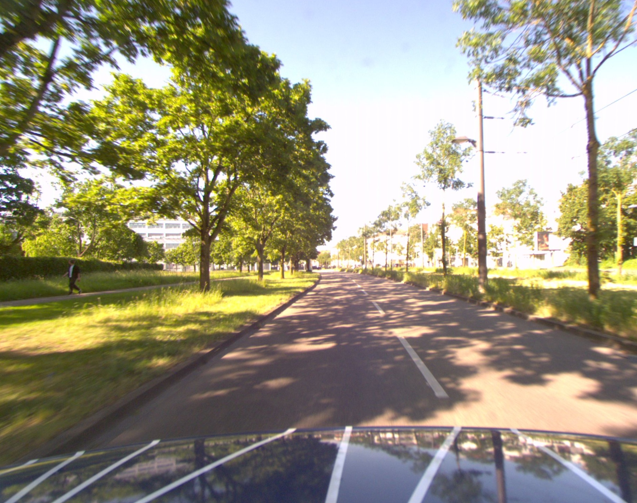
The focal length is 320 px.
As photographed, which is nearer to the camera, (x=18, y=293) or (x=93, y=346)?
(x=93, y=346)

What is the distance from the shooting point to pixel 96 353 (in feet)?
20.1

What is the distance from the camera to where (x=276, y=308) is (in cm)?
1125

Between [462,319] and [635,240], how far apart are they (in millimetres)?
38040

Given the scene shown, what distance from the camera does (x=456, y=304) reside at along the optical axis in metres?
11.2

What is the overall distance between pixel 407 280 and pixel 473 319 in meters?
14.7

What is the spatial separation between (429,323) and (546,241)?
4607 centimetres

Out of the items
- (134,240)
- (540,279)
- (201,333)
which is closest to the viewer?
(201,333)

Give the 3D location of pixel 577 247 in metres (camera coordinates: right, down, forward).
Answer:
(35.03, -0.58, 39.84)

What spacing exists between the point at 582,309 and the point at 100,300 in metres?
16.8

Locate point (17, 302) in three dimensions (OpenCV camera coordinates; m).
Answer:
(-12.51, 2.17, 14.82)

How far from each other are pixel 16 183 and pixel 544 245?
56.8 meters

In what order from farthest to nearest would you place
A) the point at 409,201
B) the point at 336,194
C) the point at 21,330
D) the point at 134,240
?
the point at 134,240
the point at 336,194
the point at 409,201
the point at 21,330

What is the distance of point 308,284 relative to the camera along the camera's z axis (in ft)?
76.3

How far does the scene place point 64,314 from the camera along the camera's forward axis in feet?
36.1

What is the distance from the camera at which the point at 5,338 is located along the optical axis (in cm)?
769

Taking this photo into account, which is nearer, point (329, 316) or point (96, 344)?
point (96, 344)

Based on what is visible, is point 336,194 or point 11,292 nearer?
point 11,292

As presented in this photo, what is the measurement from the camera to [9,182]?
27983 millimetres

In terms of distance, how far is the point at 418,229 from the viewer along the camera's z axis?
174 ft

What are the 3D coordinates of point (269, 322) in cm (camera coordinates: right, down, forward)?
(-136, 209, 949)

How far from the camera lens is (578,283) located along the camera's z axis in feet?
53.4

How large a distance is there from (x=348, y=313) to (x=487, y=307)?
4389mm
